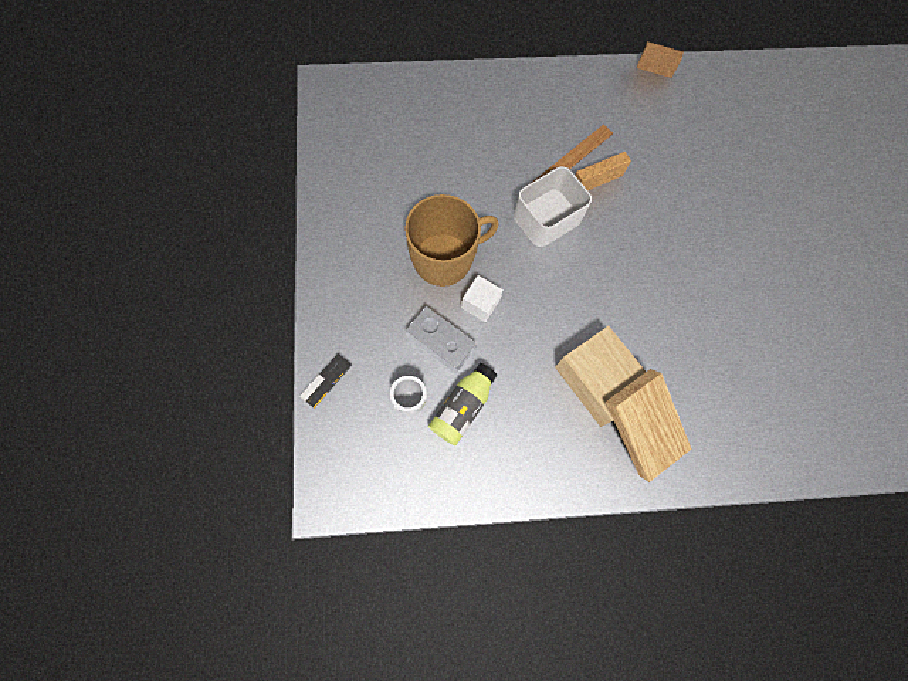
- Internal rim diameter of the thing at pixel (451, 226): 9.1cm
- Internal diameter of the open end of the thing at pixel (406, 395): 3.6cm
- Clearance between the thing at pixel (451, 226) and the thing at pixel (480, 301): 1.6cm
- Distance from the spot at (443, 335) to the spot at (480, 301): 6.8cm
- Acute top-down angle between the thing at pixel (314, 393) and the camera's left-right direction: 52°
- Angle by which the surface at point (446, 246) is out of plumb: 90°
